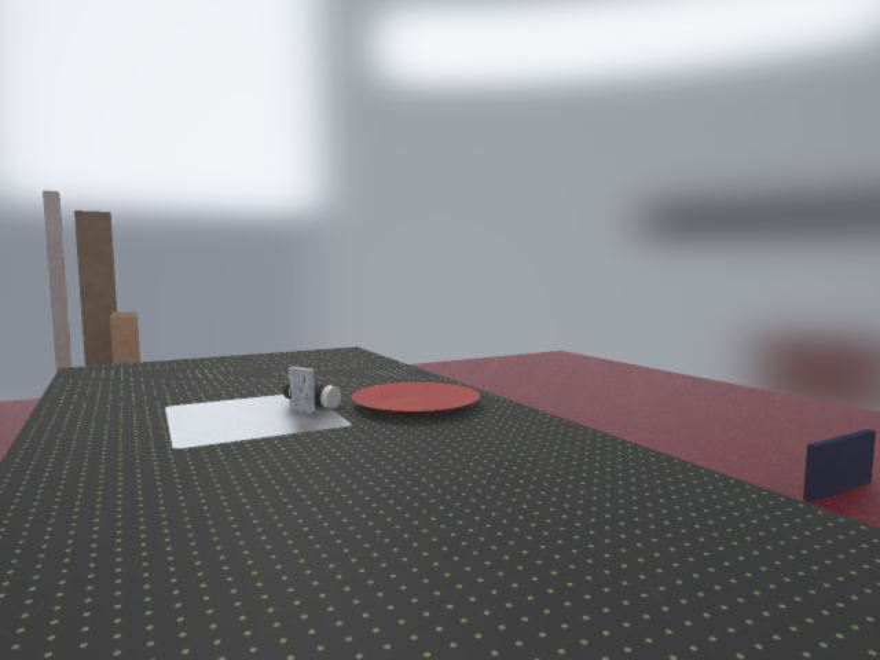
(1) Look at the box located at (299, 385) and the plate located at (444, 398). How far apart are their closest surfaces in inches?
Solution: 2.8in
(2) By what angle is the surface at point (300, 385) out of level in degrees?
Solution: 90 degrees
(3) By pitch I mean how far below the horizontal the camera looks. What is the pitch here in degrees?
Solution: 6 degrees
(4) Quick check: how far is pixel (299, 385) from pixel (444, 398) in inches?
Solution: 11.7in
